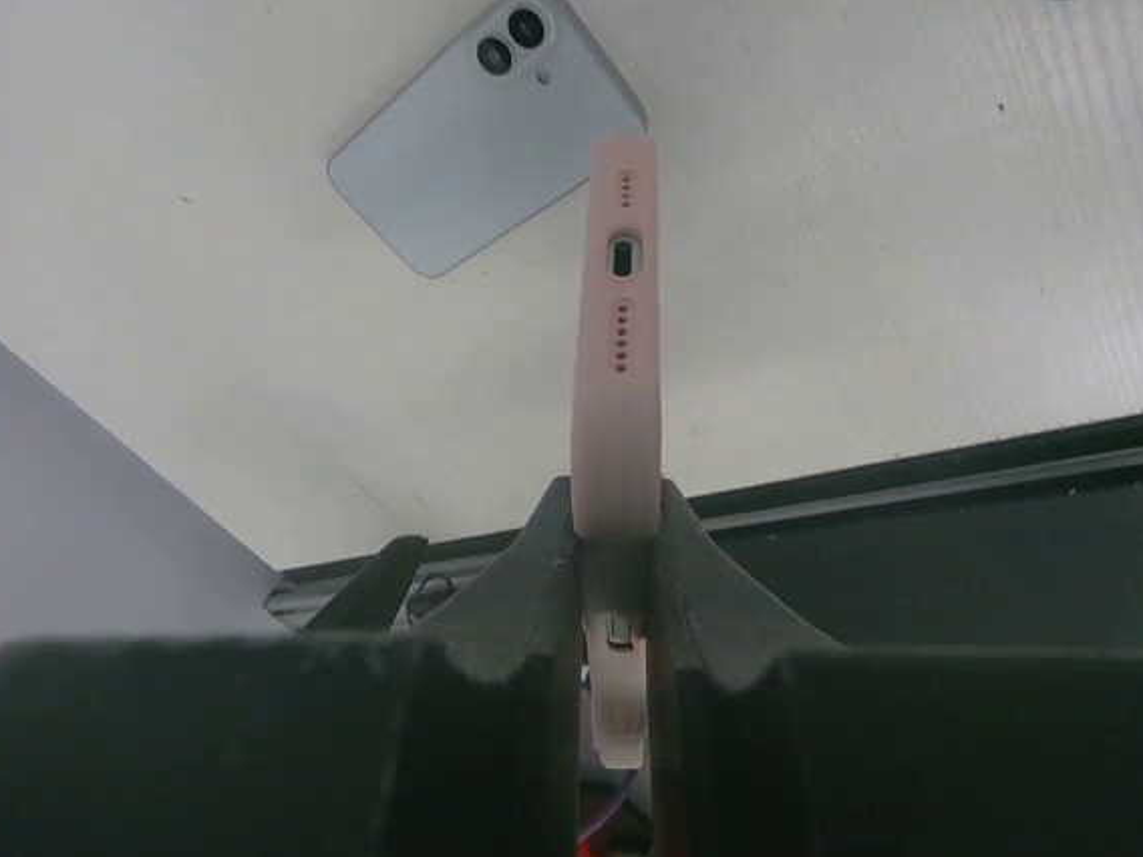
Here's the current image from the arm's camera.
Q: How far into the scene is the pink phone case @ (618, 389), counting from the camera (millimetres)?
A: I'd estimate 106 mm.
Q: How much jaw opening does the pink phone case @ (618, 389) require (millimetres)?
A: Something like 11 mm.
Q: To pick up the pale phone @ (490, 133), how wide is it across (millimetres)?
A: Looks like 69 mm.
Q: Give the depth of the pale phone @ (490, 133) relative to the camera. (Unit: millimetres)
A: The depth is 311 mm.
